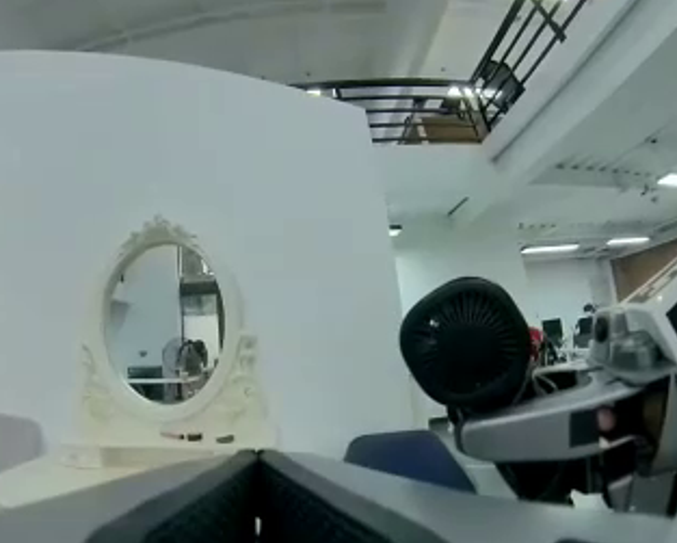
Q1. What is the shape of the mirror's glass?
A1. The glass of the mirror is oval.

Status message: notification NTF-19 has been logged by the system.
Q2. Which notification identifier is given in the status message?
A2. NTF-19

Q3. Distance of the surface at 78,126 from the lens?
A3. approximately 42.6 inches

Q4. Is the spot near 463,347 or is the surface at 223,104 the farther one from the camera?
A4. the surface at 223,104

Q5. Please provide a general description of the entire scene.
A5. The photo shows a bright indoor space with a dressing mirror in a decorative pale frame standing before a plain white partition. To the right are a rounded black object and grey mechanical equipment, with ceiling lights and what appears to be an office area behind them. A dark metal railing runs along an upper level at the top of the view.

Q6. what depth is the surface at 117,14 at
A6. approximately 119.2 inches

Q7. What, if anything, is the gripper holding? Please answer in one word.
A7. Nothing

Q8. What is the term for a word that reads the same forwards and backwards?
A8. A palindrome

